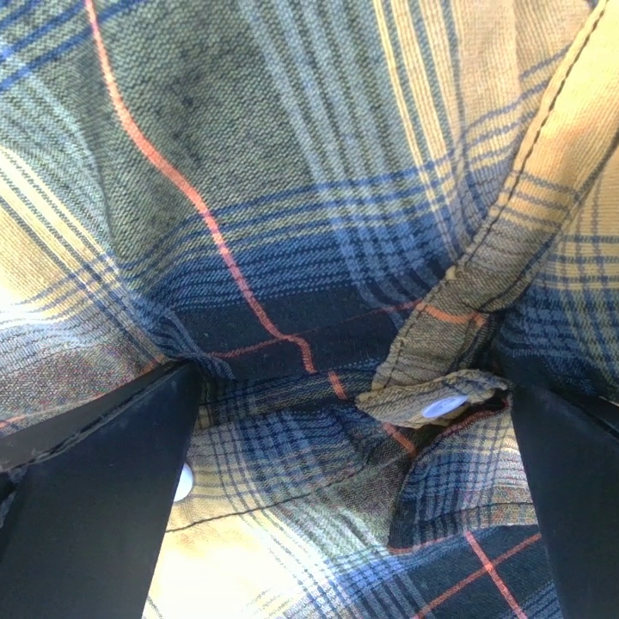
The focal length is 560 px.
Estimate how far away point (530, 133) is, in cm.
10.2
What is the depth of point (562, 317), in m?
0.116
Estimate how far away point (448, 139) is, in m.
0.102
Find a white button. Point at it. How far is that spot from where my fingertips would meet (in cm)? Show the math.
Where the fingertips would meet: at (347, 371), depth ≈ 14.9 cm
White button: at (443, 407), depth ≈ 14.0 cm
Forward = object depth − fingertip depth = 14.0 − 14.9 = -0.9 cm
Right of the fingertips ≈ 2.4 cm
Down from the fingertips ≈ 0.8 cm
Total distance = √(forward² + right² + down²) = √((-0.9)² + 2.4² + 0.8²) = 2.7 cm
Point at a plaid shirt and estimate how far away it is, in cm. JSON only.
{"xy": [340, 199], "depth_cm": 10.7}
